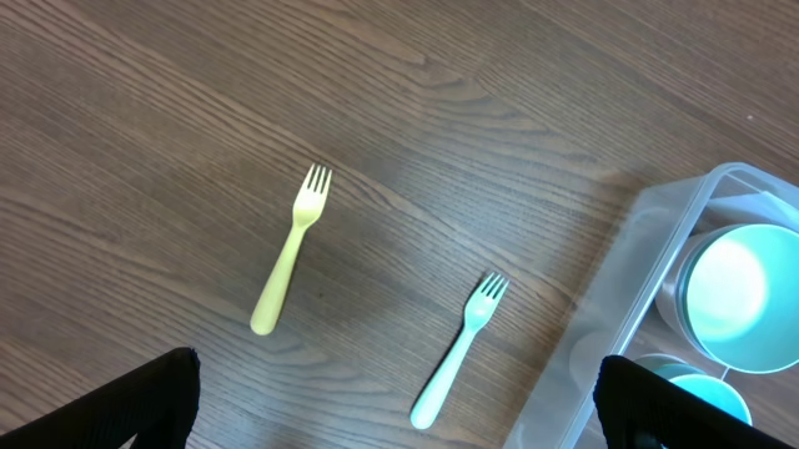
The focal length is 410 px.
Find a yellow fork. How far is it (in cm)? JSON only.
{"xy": [308, 203], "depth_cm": 36.3}
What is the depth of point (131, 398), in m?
0.07
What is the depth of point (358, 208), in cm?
37.0
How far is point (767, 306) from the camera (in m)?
0.36
